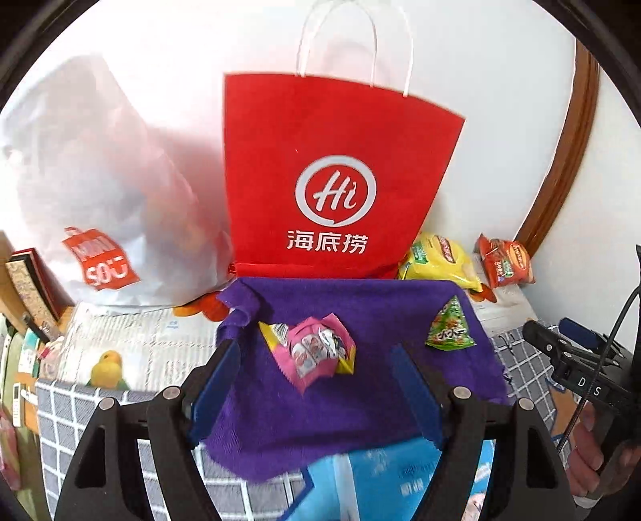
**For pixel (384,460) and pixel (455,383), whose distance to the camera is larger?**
Pixel (455,383)

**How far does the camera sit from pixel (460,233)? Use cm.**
46.7 centimeters

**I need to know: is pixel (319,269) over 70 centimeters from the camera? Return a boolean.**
False

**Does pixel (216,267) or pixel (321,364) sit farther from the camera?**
Pixel (216,267)

